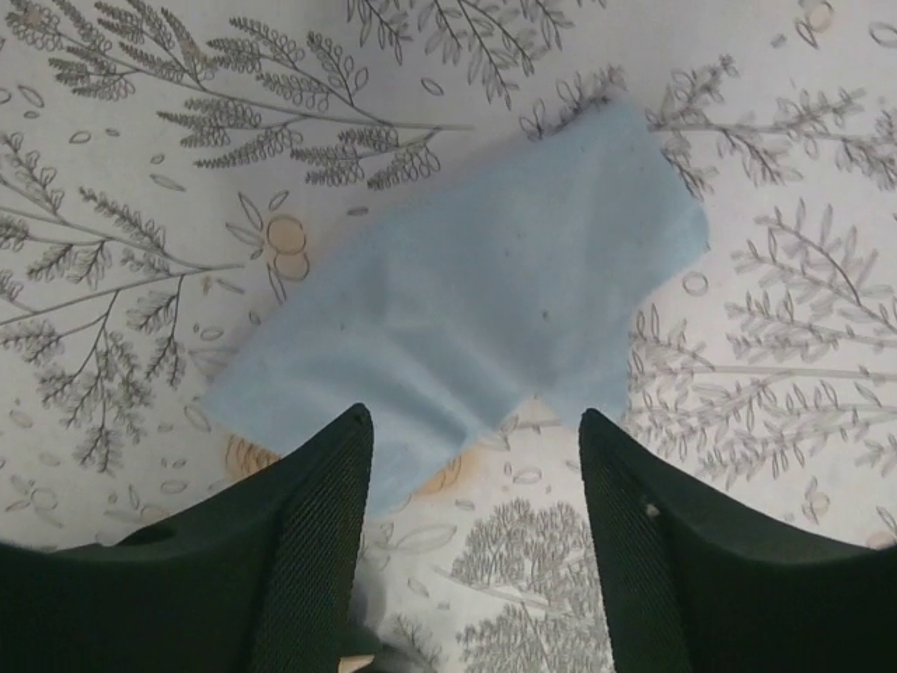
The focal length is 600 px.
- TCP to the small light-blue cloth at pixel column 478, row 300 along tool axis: 3.1 centimetres
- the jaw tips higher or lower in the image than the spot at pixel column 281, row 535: higher
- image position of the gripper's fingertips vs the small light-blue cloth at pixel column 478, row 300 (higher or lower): lower
